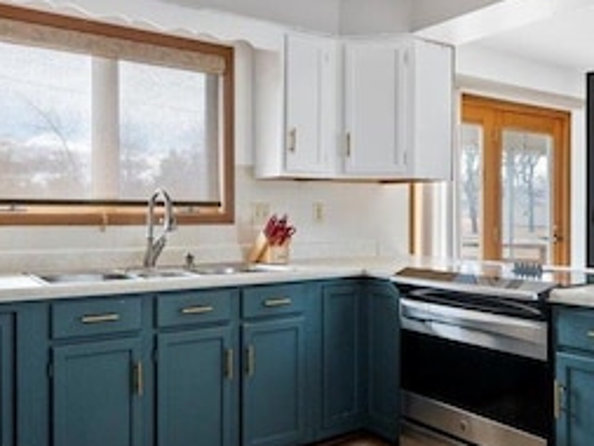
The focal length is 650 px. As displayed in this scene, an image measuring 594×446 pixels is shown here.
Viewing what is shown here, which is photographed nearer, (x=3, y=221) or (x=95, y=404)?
(x=95, y=404)

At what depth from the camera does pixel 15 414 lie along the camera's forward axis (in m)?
2.27

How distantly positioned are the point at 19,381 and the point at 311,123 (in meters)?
1.83

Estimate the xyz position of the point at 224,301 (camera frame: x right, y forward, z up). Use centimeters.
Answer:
(-29, 269, -32)

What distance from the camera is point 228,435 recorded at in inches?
107

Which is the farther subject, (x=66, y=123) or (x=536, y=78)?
(x=536, y=78)

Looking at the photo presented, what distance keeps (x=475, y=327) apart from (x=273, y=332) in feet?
2.86

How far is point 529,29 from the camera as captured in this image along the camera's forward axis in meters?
4.13

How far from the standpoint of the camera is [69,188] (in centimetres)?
306

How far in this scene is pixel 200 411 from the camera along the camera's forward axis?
8.70 ft

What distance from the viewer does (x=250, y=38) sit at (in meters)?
3.22

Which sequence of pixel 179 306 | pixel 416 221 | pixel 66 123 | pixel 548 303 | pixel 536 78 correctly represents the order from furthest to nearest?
pixel 536 78
pixel 416 221
pixel 66 123
pixel 179 306
pixel 548 303

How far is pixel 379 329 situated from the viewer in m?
3.04

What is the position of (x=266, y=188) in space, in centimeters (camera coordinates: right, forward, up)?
(-16, 358, 19)

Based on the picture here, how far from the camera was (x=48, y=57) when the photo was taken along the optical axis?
3.01 metres

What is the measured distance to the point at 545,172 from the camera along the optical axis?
5.29 m

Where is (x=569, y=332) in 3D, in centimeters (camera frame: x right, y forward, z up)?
(91, 212, -36)

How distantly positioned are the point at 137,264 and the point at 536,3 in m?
2.21

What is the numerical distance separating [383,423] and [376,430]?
7 centimetres

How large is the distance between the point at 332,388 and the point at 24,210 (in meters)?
1.59

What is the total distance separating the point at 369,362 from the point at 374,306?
0.27m

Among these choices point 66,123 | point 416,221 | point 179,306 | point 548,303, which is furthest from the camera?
point 416,221

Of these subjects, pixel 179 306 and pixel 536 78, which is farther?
pixel 536 78
